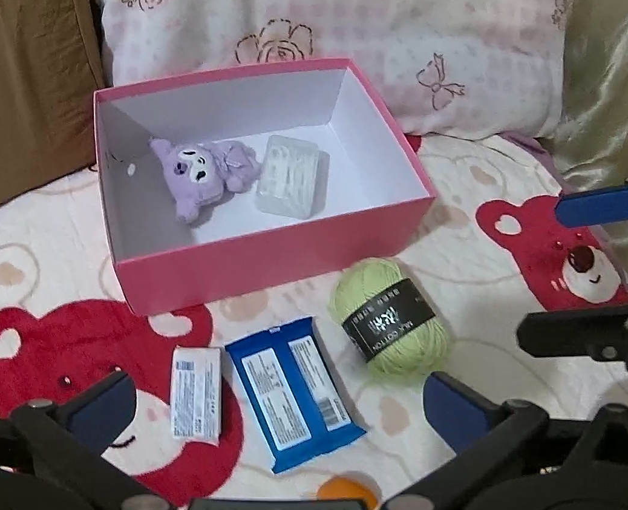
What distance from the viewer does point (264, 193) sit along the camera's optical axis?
0.467m

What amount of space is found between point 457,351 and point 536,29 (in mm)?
455

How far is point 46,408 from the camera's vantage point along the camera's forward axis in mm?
82

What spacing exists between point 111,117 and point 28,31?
0.134 meters

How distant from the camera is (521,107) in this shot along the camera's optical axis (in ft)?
1.898

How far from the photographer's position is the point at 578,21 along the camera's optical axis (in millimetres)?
732

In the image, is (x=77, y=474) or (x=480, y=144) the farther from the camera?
(x=480, y=144)

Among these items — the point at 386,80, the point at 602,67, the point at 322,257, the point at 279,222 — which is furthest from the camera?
the point at 602,67

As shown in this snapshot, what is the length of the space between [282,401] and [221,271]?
122 mm

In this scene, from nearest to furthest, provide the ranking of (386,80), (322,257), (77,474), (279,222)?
(77,474)
(322,257)
(279,222)
(386,80)

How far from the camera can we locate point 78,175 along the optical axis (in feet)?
1.516

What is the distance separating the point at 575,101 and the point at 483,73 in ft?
1.548

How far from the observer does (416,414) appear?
15.63 inches

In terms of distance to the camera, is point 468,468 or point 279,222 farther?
point 279,222

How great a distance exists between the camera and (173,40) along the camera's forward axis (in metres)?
0.426

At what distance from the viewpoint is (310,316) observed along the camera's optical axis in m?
0.424

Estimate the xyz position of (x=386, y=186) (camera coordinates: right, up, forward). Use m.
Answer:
(0.079, 0.074, 0.480)

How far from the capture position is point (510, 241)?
52.3 centimetres

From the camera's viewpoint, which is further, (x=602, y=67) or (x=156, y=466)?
(x=602, y=67)

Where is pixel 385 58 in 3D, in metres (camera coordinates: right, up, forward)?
(0.091, 0.240, 0.513)

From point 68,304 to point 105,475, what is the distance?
385 mm

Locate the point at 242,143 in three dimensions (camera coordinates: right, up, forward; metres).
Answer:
(-0.080, 0.128, 0.505)

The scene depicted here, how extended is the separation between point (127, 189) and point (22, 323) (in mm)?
188
